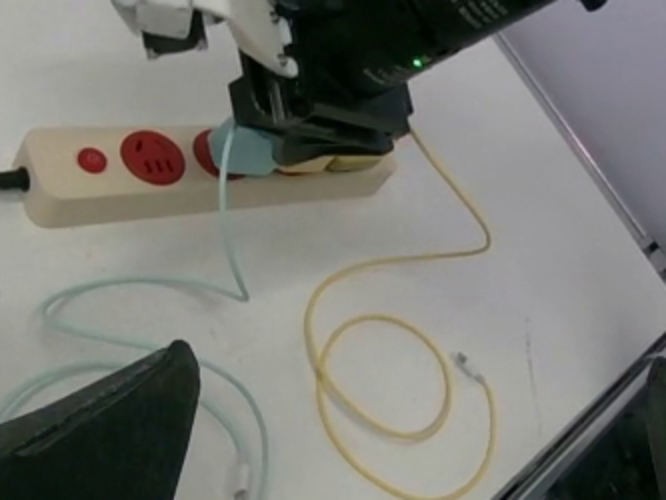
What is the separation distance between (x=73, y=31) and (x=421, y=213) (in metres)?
0.269

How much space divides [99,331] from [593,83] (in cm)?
60.6

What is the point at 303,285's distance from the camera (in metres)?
0.516

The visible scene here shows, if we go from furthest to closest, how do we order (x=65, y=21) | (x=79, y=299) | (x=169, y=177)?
(x=65, y=21)
(x=169, y=177)
(x=79, y=299)

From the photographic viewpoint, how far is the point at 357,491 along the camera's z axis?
458 mm

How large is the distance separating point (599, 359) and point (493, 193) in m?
0.168

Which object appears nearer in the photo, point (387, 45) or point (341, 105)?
point (387, 45)

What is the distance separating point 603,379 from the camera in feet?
2.044

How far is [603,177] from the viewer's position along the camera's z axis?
0.797m

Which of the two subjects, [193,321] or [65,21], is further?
[65,21]

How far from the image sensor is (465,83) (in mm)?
731

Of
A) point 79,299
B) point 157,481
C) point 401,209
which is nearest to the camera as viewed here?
point 157,481

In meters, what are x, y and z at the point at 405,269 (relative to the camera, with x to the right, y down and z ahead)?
(0.053, 0.014, 0.570)

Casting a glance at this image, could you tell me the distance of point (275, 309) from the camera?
1.628ft

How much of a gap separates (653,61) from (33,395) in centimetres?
65.5

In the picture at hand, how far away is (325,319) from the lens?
0.511 m

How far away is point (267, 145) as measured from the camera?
463 millimetres

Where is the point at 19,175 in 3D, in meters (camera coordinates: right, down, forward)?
(-0.161, -0.039, 0.435)

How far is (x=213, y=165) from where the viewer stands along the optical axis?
0.487 metres

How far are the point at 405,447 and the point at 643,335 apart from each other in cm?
30.8

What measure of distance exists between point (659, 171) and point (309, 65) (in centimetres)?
56.7

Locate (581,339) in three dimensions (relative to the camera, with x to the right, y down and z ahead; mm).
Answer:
(207, 74, 633)

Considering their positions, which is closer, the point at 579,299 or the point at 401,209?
the point at 401,209
